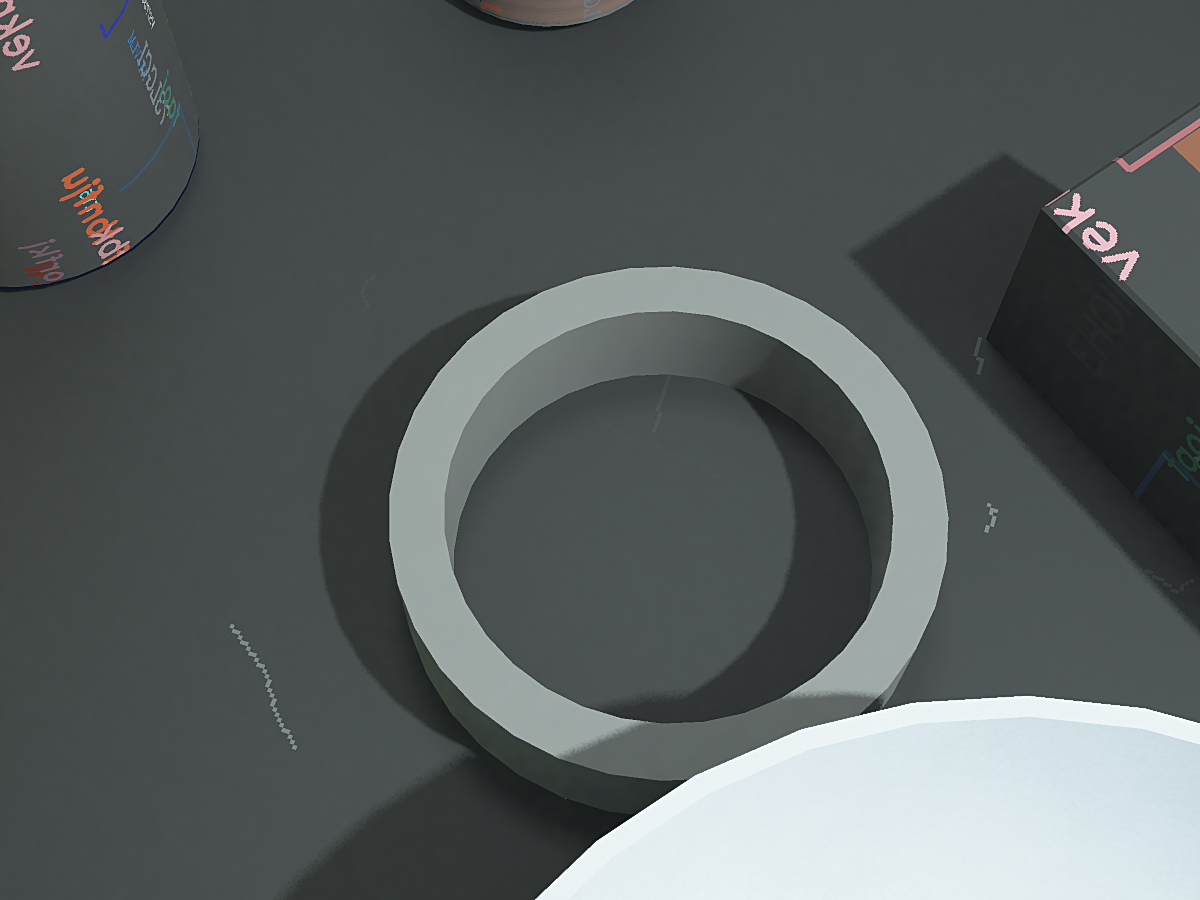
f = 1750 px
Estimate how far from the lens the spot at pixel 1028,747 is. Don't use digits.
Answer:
Twenty-five centimetres.
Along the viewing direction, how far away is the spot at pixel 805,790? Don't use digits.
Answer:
Twenty-five centimetres.
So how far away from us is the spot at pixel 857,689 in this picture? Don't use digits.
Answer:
Twenty-eight centimetres.
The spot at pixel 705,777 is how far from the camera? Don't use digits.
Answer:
Twenty-four centimetres.
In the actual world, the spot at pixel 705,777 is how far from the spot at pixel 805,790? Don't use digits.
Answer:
Two centimetres.
